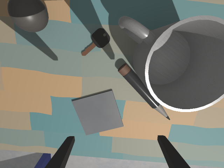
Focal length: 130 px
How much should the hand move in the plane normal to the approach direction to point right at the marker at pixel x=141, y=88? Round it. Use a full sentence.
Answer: Lining the jaws up with the marker at pixel x=141, y=88 requires a translation of 4 centimeters to the right and 2 centimeters up.
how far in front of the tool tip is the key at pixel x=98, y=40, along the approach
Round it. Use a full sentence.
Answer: Only counting the approach direction, the key at pixel x=98, y=40 is forward of the fingertip plane by 10 centimeters.
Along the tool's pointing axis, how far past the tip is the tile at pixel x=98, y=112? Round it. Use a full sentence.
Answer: The tile at pixel x=98, y=112 lies ahead of the gripper tips, along the gripper axis, by 10 centimeters.
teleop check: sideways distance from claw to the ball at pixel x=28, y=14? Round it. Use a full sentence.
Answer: In the left-right direction, the ball at pixel x=28, y=14 is displaced from the claw by 10 centimeters to the left.
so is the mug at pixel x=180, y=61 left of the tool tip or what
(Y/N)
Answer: N
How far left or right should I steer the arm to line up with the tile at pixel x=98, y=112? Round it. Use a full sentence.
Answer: The left-right offset of the tile at pixel x=98, y=112 with respect to the end effector is 3 centimeters to the left.
